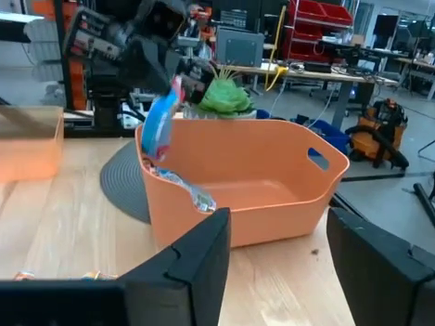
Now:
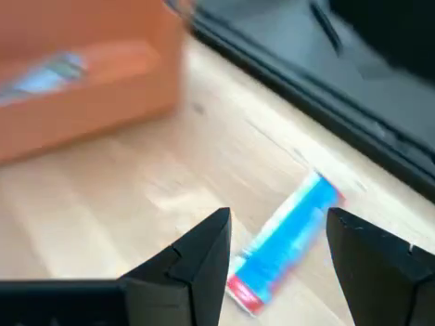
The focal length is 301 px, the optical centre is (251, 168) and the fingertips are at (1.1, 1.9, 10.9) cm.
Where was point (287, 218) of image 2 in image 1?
out of view
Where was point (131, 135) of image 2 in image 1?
[257, 256]
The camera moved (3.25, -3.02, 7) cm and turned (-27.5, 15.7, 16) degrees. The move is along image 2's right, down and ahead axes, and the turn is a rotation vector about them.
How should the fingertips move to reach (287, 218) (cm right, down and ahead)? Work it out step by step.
Same point in image 1: out of view, so can't triangulate
Depth ~ 24.0 cm
Right of the camera = (x - centre x) * depth / focal length = (287 - 251) * 24.0 / 301 = 2.9 cm
Down from the camera = (y - centre y) * depth / focal length = (218 - 168) * 24.0 / 301 = 4.0 cm
From the fingertips = (right, down, depth) - fingertips = (2.9, 4.0, 24.0) - (1.1, 1.9, 10.9) = (1.8, 2.1, 13.1) cm
Between the fingers? no
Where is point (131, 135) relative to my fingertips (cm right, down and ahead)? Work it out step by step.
Same point in image 1: (257, 256)
Lens distortion: small
Corrected for the turn = (257, 256) rotated by (27.5, -15.7, -16) degrees = (177, 117)
Shift in x = 177 - 131 = 46 px
Pixels from centre = 177 - 251 = -74 px
Depth = (focal length * move right - pixels from centre * move ahead) / shift = (301 * 3.25 - (-74) * 7) / 46 = (978.25 - (-518)) / 46 = 1496.25 / 46 = 32.5 cm
Right of the camera ~ -13.1 cm
Down from the camera ~ -3.7 cm
From the fingertips = (right, down, depth) - fingertips = (-13.1, -3.7, 32.5) - (1.1, 1.9, 10.9) = (-14.2, -5.6, 21.6) cm
Between the fingers? no
